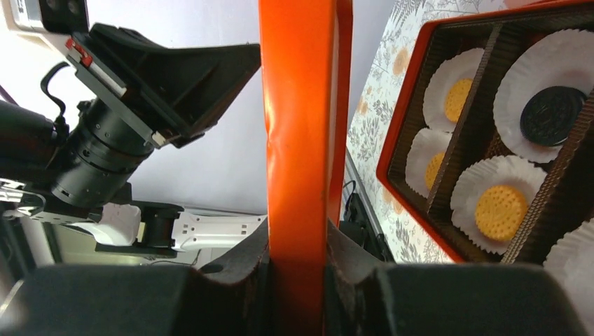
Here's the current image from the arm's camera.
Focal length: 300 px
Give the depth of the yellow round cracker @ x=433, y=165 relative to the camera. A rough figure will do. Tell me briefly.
The yellow round cracker @ x=433, y=165 sits 366 millimeters from the camera.

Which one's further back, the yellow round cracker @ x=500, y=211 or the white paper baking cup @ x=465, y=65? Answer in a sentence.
Of the yellow round cracker @ x=500, y=211 and the white paper baking cup @ x=465, y=65, the camera is farther from the white paper baking cup.

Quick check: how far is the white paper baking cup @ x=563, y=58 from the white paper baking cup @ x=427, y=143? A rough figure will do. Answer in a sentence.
Measured in 3D, the distance from the white paper baking cup @ x=563, y=58 to the white paper baking cup @ x=427, y=143 is 163 millimeters.

